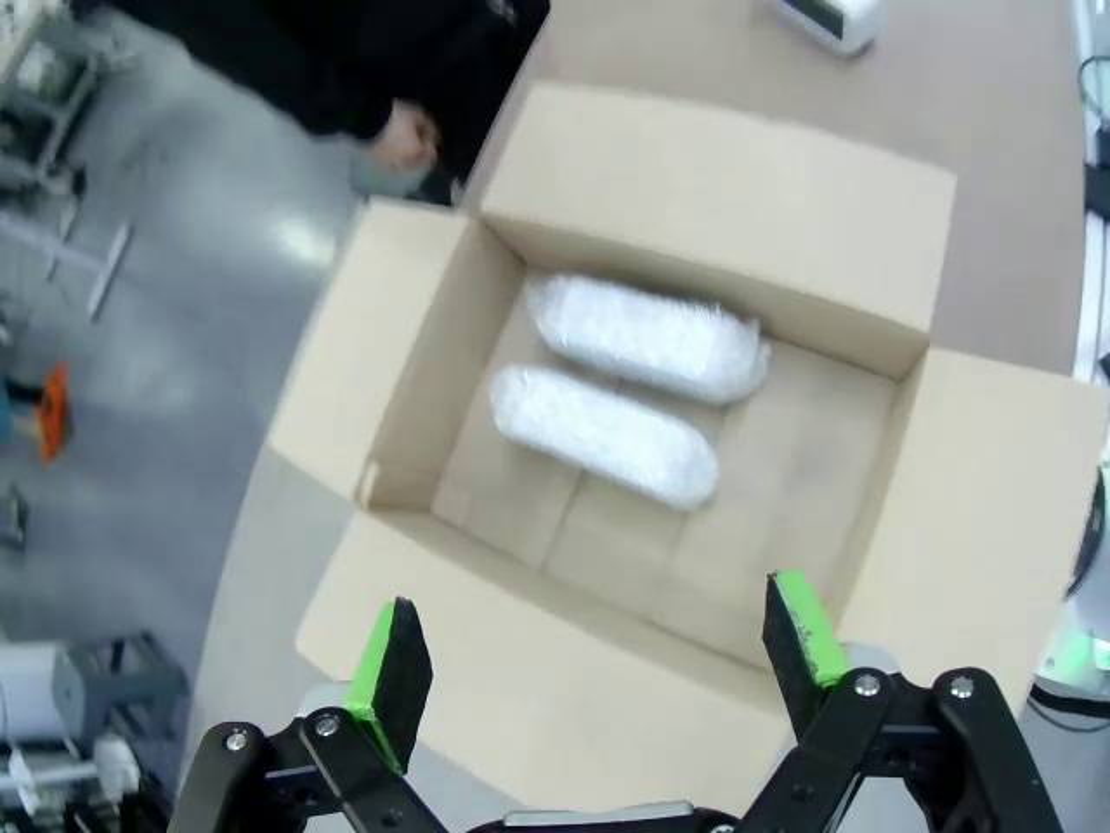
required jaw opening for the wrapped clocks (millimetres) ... 59
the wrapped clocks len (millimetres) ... 183
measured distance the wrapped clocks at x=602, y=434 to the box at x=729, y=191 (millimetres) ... 193
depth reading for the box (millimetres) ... 404
